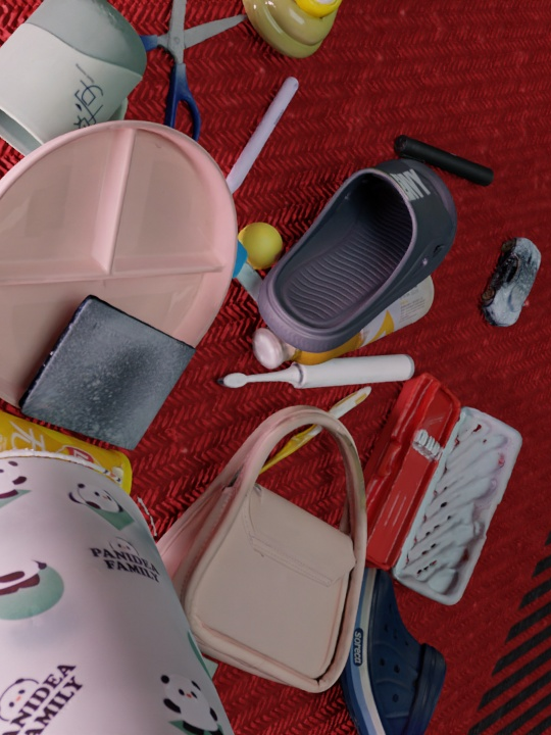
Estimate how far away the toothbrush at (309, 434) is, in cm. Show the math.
Edge pixels: (261, 468), (370, 387)
Actual size across the line of sight ≈ 12.5 cm
Apparent size = √((370 − 261)² + (468 − 387)²) = 136 px
Focal length ≈ 940 px
Distance from the camera = focal length × actual size ÷ apparent size = 940 × 12.5 ÷ 136 = 86.4 cm
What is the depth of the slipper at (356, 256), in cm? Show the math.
Edge pixels: (277, 337), (439, 175)
Actual size across the line of sight ≈ 19.9 cm
Apparent size = √((439 − 277)² + (337 − 175)²) = 229 px
Distance from the camera = focal length × actual size ÷ apparent size = 940 × 19.9 ÷ 229 = 81.7 cm
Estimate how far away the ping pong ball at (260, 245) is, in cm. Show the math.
Edge pixels: (260, 222), (260, 269)
Actual size across the line of sight ≈ 4.1 cm
Apparent size = 269 − 222 = 47 px
Distance from the camera = focal length × actual size ÷ apparent size = 940 × 4.1 ÷ 47 = 82.0 cm
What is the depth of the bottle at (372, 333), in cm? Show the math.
Edge pixels: (255, 355), (433, 302)
Actual size across the line of sight ≈ 16.9 cm
Apparent size = √((433 − 255)² + (355 − 302)²) = 186 px
Distance from the camera = focal length × actual size ÷ apparent size = 940 × 16.9 ÷ 186 = 85.4 cm
